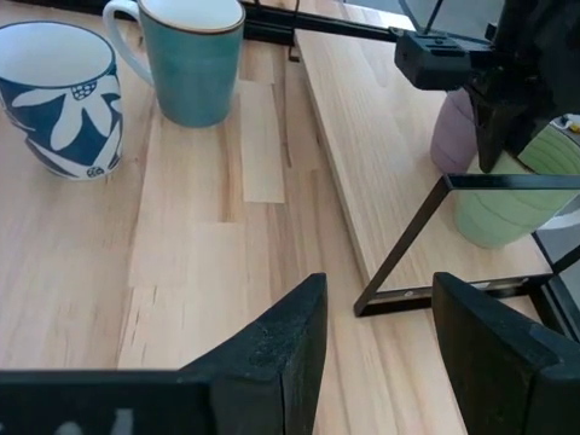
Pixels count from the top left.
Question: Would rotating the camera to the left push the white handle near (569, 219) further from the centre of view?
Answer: yes

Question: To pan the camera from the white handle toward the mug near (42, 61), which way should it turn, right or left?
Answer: left

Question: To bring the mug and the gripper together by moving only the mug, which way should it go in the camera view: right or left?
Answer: right

